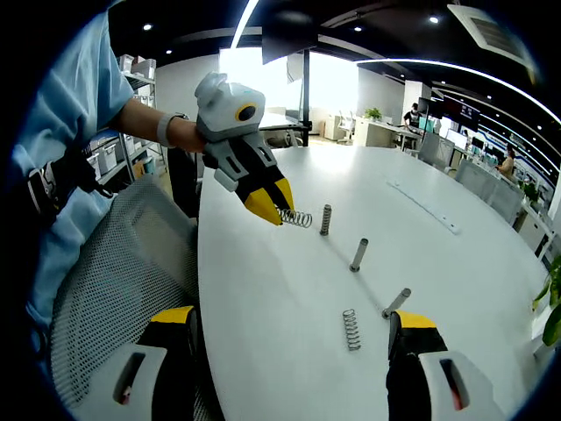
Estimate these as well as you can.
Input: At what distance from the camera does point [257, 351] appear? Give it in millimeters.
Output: 175 millimeters.
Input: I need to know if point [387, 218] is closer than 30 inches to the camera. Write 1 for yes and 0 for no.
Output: 1
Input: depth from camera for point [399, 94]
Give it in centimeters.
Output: 378.8 centimeters.
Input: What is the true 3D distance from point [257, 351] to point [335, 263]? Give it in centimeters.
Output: 17.6 centimeters.
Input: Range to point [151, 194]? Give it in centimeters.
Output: 26.4 centimeters.
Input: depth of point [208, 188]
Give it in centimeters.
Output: 49.0 centimeters.
